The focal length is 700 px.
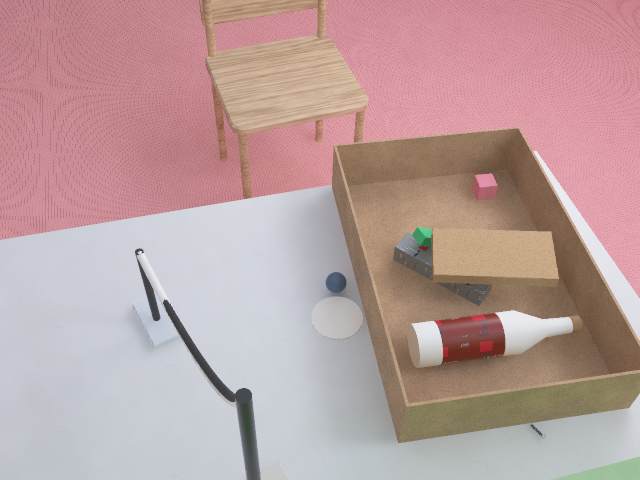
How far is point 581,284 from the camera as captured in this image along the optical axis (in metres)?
1.28

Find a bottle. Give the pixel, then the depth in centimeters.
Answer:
[482,336], 117.9 centimeters

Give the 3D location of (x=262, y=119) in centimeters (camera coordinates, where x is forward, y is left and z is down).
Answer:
(209.3, 17.2, -36.0)

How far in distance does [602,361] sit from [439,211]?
1.440 feet

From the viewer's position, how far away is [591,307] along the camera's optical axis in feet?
4.12

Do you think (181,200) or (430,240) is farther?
(181,200)

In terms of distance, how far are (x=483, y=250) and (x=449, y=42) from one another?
7.142 feet

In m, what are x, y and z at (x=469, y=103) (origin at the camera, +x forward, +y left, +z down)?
(2.917, -0.623, -0.569)

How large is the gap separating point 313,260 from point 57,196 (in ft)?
4.83

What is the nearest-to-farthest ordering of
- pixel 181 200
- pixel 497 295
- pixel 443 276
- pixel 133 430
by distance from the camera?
pixel 133 430 < pixel 443 276 < pixel 497 295 < pixel 181 200

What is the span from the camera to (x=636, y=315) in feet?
4.28

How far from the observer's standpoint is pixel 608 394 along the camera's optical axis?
1.12 m

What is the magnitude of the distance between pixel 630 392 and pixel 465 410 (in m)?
0.28

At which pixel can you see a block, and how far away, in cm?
(484, 186), 146.9 cm

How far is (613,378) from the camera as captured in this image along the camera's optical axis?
108.4 cm

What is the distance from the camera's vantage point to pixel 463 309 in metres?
1.30

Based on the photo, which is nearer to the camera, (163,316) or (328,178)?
(163,316)

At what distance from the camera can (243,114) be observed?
82.94 inches

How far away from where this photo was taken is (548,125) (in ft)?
9.28
